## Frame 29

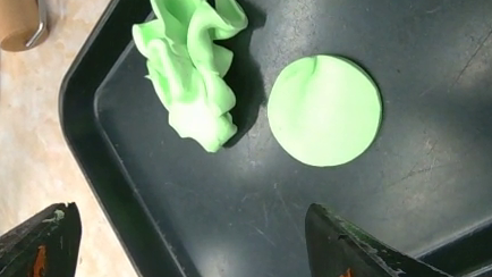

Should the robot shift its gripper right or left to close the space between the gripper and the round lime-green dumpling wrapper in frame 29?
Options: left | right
right
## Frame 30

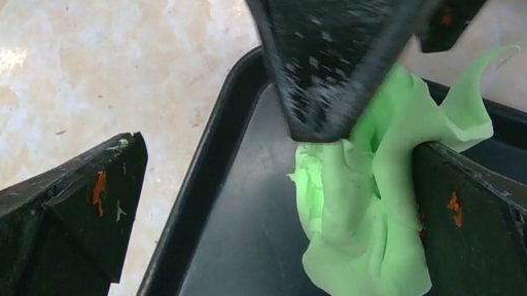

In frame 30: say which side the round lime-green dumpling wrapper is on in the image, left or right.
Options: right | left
right
